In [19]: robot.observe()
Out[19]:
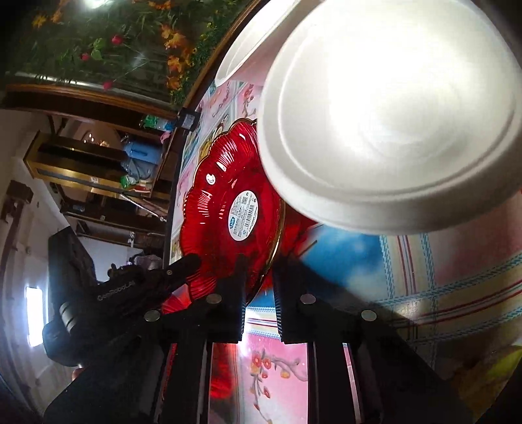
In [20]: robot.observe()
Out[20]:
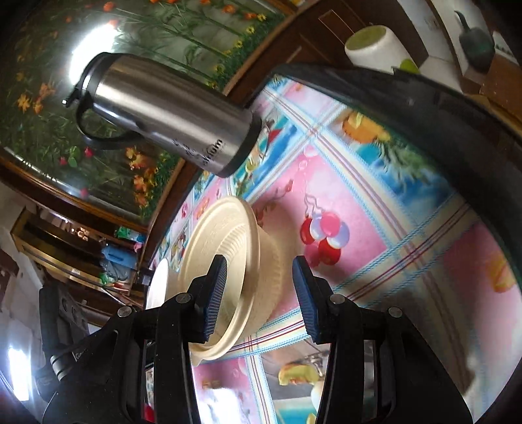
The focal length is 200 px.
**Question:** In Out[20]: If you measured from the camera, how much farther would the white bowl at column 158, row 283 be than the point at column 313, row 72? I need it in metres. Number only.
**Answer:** 0.079

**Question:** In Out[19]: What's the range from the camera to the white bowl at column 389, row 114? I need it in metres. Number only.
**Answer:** 0.075

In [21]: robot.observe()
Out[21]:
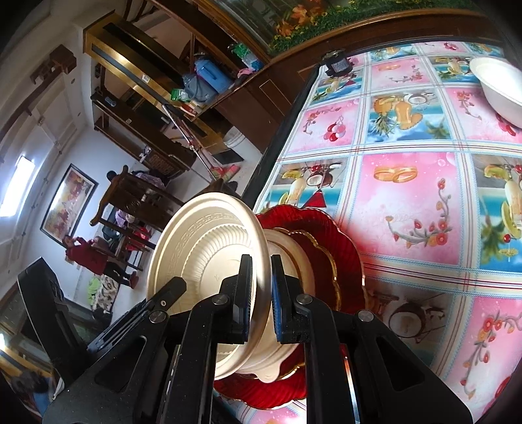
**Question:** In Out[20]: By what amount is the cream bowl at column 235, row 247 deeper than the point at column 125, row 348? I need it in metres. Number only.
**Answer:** 0.159

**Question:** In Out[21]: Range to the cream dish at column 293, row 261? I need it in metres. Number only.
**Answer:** 0.151

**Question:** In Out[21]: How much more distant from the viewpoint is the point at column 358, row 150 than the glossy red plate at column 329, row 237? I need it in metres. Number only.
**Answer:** 0.070

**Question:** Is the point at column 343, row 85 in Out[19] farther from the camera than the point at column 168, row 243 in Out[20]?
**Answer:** No

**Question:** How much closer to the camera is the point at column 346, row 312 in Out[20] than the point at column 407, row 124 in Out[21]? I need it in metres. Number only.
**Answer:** 0.118

